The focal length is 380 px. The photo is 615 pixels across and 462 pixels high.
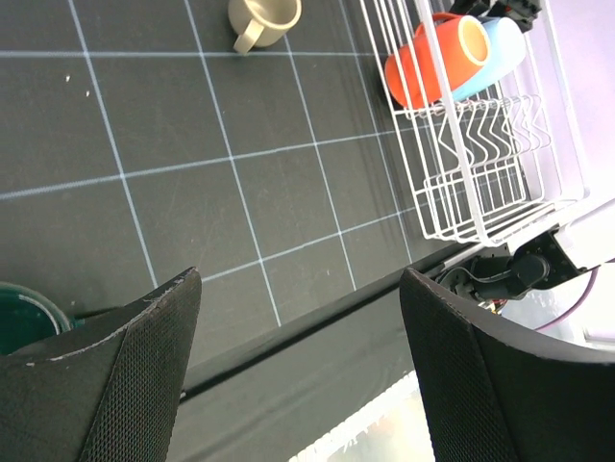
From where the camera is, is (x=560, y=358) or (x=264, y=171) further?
(x=264, y=171)

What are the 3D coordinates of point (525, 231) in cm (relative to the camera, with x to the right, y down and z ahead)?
(37.1, -0.3, 64.1)

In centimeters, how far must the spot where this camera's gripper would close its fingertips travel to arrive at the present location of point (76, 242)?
23.9

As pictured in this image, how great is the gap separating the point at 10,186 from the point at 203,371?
218 millimetres

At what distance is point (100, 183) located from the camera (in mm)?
316

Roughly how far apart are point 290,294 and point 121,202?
0.187 meters

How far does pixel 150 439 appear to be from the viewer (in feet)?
0.333

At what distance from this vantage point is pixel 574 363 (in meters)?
0.058

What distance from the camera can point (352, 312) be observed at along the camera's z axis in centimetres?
44.4

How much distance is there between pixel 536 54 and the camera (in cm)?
67.1

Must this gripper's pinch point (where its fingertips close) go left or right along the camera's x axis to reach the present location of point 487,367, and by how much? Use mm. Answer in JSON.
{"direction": "right", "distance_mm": 42}

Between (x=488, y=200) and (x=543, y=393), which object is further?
(x=488, y=200)

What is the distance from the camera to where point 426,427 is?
1.586ft

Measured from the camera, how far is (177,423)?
326 millimetres

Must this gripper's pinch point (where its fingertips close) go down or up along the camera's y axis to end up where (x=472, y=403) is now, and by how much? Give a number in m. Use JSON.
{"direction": "down", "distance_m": 0.022}

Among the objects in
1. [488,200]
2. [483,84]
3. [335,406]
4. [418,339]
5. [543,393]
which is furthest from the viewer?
[488,200]

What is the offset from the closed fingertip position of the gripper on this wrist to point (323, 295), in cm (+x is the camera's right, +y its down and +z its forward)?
(2.0, 5.2, 27.6)

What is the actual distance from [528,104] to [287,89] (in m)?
0.497

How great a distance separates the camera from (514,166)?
2.179ft

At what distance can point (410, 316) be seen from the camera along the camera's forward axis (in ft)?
0.450

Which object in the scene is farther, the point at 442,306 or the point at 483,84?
the point at 483,84

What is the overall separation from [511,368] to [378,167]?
43.9 centimetres

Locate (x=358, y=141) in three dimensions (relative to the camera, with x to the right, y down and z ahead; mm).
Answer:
(64, -116, 480)

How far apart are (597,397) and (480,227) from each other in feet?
1.285

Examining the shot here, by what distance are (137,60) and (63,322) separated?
0.776 ft

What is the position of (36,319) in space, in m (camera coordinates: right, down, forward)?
(-0.202, 0.063, 0.276)

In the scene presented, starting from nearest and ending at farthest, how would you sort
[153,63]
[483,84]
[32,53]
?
[32,53], [153,63], [483,84]
